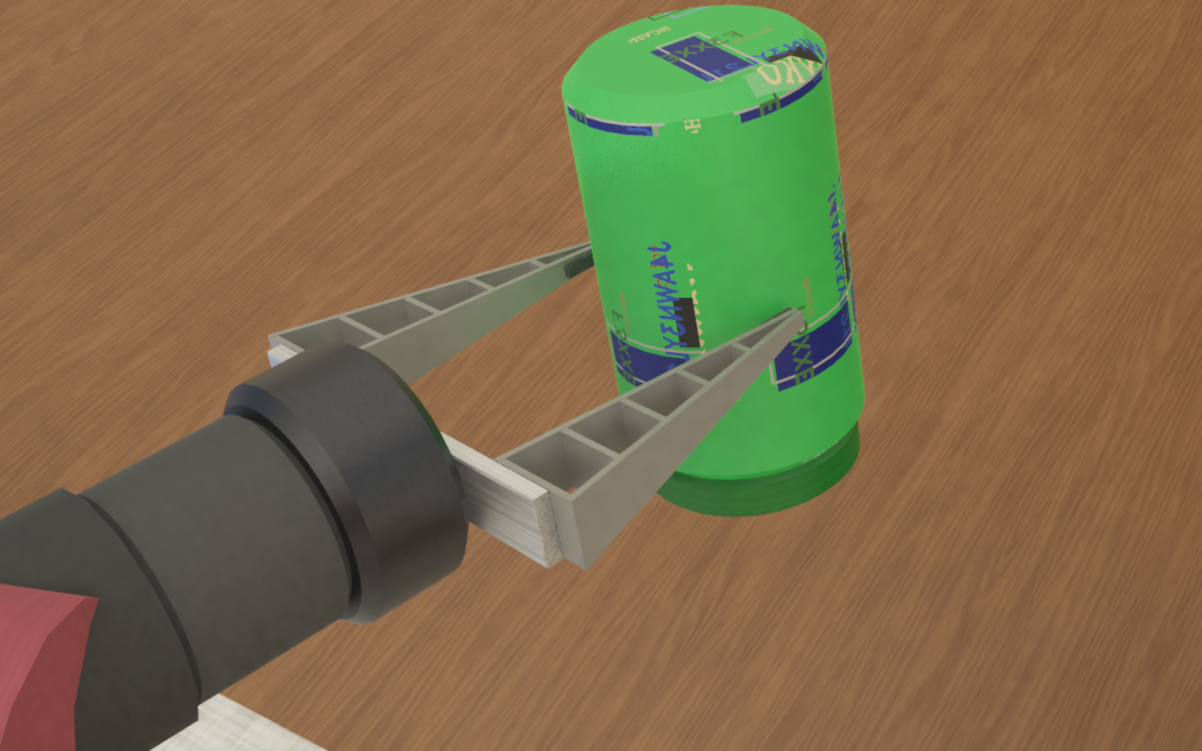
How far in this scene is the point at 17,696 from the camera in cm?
41.0

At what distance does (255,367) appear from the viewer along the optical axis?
1968mm

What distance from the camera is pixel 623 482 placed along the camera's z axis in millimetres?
492

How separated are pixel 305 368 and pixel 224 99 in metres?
1.889

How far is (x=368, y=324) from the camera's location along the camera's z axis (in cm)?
59.3

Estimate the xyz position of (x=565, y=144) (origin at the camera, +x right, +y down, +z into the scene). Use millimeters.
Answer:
(-43, -281, 2265)

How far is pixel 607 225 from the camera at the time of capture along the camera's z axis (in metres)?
0.561

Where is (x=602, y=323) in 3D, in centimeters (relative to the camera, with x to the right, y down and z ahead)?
(0.2, -5.7, 202.8)

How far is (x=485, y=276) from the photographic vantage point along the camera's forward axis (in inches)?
23.79

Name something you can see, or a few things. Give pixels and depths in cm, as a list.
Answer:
- jar (724, 237): 54.5 cm

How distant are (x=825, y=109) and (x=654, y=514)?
1292mm

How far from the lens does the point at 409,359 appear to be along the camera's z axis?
1.896 feet

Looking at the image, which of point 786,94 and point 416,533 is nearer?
point 416,533

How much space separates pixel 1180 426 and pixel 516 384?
2.263 feet

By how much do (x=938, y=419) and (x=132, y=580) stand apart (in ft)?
5.071

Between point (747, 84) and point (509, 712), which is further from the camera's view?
point (509, 712)

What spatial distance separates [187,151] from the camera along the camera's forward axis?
7.351ft

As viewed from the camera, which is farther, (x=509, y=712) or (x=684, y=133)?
(x=509, y=712)
